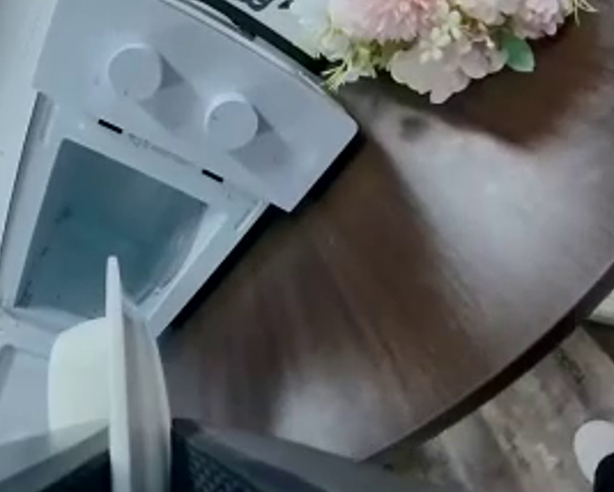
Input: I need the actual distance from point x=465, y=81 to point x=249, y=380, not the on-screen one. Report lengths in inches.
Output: 11.0 inches
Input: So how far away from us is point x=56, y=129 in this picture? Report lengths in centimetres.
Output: 23.8 centimetres
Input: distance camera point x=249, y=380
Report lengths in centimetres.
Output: 29.1 centimetres
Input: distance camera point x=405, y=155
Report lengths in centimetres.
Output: 26.3 centimetres
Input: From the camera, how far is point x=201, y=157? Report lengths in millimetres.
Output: 265 millimetres
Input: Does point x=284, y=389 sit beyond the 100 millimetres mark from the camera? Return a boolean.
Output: True
